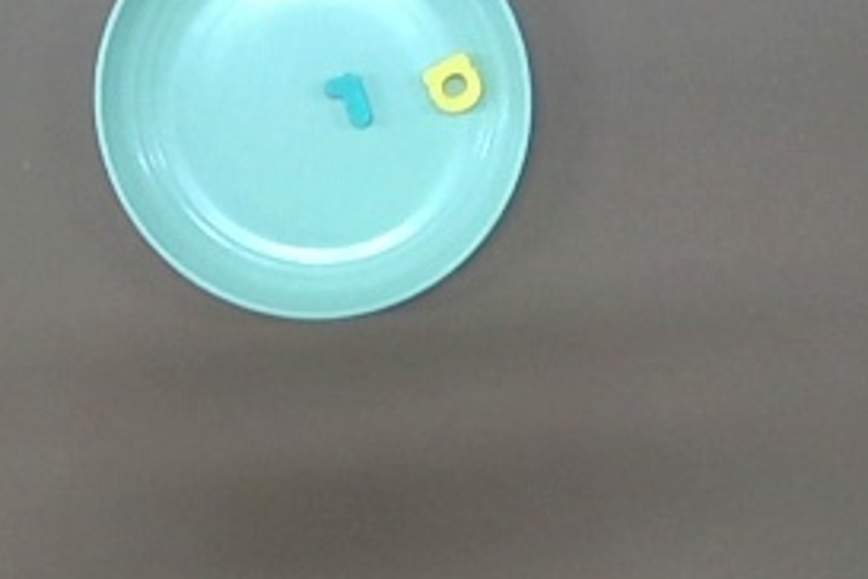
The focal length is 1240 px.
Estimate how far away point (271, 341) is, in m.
0.607
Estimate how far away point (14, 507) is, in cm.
62.3
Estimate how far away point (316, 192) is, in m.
0.586
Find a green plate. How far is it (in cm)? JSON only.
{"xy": [313, 179], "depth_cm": 58.5}
